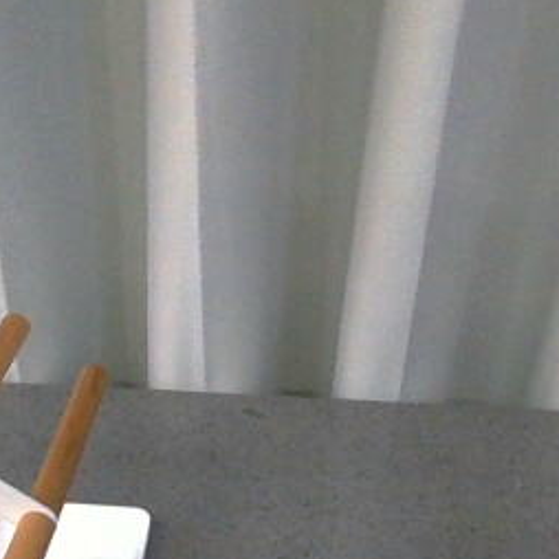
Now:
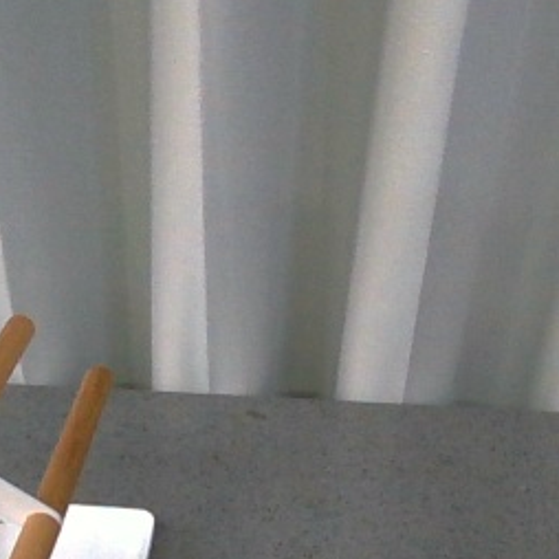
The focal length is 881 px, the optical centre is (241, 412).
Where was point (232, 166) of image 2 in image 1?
[227, 164]
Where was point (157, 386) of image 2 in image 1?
[153, 384]
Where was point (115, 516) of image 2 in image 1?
[111, 514]
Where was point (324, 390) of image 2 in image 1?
[321, 388]
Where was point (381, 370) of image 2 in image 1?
[378, 368]
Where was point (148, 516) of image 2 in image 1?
[144, 514]
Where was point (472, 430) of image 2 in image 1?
[468, 428]
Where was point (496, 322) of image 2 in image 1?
[492, 320]
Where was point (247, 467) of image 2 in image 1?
[243, 466]
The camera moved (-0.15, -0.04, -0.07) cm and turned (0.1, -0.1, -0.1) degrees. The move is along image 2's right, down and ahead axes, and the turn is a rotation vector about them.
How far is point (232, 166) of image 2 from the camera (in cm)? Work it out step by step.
Match in image 1: (227, 164)
Lens distortion: small
Corrected for the turn = (227, 164) rotated by (-0.1, 0.1, 0.1) degrees = (229, 166)
Parallax in x = 229 - 232 = -3 px, too small to triangulate
Estimated depth: about 58.5 cm
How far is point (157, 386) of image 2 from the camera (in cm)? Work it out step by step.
Match in image 1: (153, 384)
Lens distortion: small
Corrected for the turn = (153, 384) rotated by (-0.1, 0.1, 0.1) degrees = (155, 385)
Parallax in x = 155 - 157 = -2 px, too small to triangulate
Estimated depth: about 70.4 cm
